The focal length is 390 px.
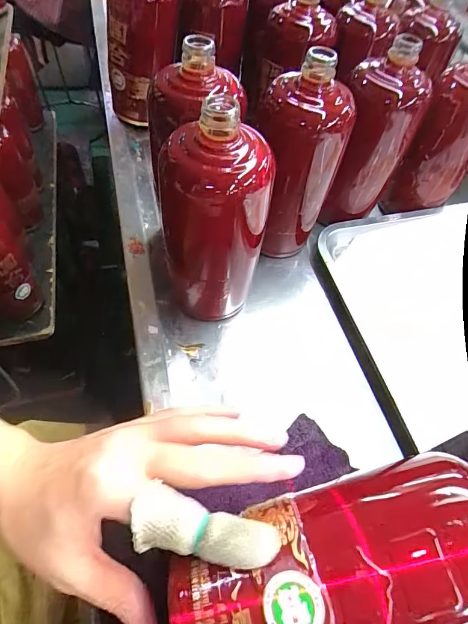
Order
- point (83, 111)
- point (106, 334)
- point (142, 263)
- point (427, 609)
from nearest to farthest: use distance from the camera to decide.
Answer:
point (427, 609)
point (142, 263)
point (106, 334)
point (83, 111)

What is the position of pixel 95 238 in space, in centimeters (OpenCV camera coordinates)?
(-44.1, -23.2, 123.0)

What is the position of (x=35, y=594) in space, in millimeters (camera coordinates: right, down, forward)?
(-146, 209, 286)

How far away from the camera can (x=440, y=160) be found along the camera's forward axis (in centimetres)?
43.5

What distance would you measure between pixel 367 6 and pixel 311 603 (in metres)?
0.593

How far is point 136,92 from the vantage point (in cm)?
51.4

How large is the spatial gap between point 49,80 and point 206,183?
6.518 feet

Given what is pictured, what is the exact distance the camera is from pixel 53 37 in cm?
130.8

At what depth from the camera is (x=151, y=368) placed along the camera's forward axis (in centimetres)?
34.0

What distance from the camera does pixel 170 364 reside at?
0.343 metres

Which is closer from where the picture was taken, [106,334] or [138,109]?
[138,109]

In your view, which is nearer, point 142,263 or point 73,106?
point 142,263

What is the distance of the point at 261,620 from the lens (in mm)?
163

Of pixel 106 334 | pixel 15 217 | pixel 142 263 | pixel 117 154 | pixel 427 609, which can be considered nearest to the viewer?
pixel 427 609

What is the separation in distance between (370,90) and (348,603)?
40.3cm

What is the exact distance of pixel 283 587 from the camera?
16.6 centimetres

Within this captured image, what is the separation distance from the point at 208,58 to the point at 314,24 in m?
0.222

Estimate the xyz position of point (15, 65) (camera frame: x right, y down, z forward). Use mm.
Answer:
(-416, -470, 739)

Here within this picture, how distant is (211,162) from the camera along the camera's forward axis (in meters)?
0.255

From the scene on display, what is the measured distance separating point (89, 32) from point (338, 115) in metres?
1.326

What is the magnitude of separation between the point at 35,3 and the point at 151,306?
1428mm

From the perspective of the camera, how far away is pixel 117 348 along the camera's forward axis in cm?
128.0
